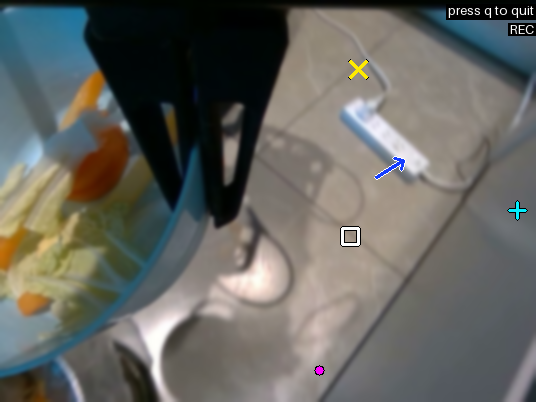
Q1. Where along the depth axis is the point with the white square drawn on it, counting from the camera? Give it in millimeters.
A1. The estimated depth of the point with the white square drawn on it from the camera is 712 millimeters.

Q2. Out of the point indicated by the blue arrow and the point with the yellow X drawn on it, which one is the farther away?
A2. Between the point indicated by the blue arrow and the point with the yellow X drawn on it, the more distant from the lens is the point with the yellow X drawn on it.

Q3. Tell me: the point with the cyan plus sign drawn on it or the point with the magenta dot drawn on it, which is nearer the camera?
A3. In the comparison between the point with the cyan plus sign drawn on it and the point with the magenta dot drawn on it, the closer to the camera is the point with the cyan plus sign drawn on it.

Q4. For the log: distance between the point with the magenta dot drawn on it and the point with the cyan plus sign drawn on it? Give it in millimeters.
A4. The distance separating the point with the magenta dot drawn on it and the point with the cyan plus sign drawn on it is roughly 369 millimeters.

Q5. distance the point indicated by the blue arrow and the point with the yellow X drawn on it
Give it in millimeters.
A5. In the real scene, the point indicated by the blue arrow and the point with the yellow X drawn on it are separated by 291 millimeters, point to point.

